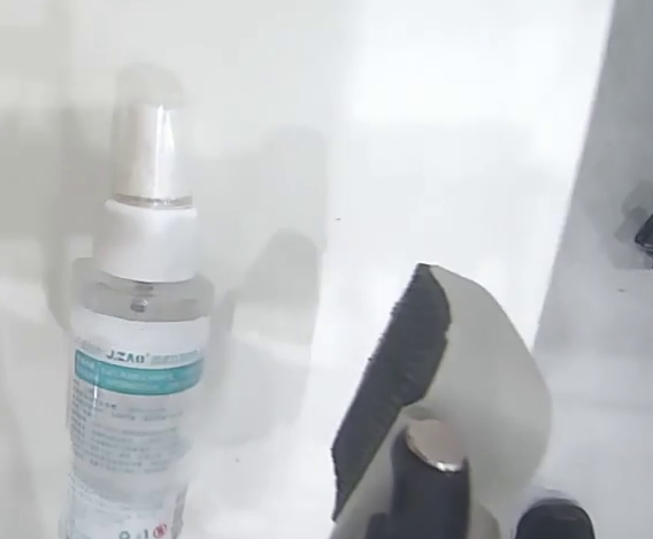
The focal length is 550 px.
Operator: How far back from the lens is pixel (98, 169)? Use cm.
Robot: About 15.2 centimeters.
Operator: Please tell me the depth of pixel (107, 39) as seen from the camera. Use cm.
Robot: About 14.4 centimeters.
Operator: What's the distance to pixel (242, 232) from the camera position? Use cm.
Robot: About 16.1 centimeters.
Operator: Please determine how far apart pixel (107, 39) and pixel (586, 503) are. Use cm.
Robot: About 95.8 centimeters.
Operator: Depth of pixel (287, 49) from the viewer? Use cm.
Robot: About 15.0 centimeters.
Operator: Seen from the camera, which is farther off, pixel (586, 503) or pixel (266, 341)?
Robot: Pixel (586, 503).
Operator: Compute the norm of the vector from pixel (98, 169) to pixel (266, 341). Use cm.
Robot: About 7.2 centimeters.
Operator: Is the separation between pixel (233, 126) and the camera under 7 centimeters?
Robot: Nope.
